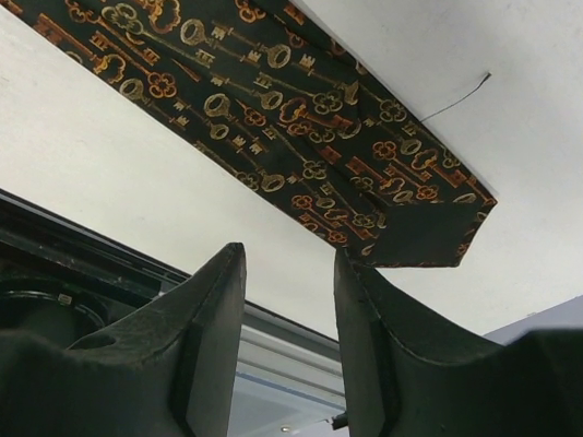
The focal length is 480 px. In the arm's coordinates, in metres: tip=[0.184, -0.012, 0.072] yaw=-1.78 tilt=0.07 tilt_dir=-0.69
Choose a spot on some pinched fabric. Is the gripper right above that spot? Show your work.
Pinched fabric: at (152, 4)
Going straight down, the gripper lands at: (285, 139)
Gap right in the image ~ -0.039 m
Gap up in the image ~ 0.057 m
Image right, in the arm's axes = (cos(yaw), sin(yaw)) = (cos(-1.78), sin(-1.78)) = (-0.208, -0.978)
Image up, in the arm's axes = (-sin(yaw), cos(yaw)) = (0.978, -0.208)
Move = gap right * image right + gap up * image up = -0.039 * (-0.208, -0.978) + 0.057 * (0.978, -0.208) = (0.064, 0.026) m
Goal = tip + move = (0.184, -0.012) + (0.064, 0.026) = (0.248, 0.014) m
Length of the move = sqrt(0.064**2 + 0.026**2) = 0.069 m
Lined up (within 0.02 m)? 0.069 >= 0.02, so no
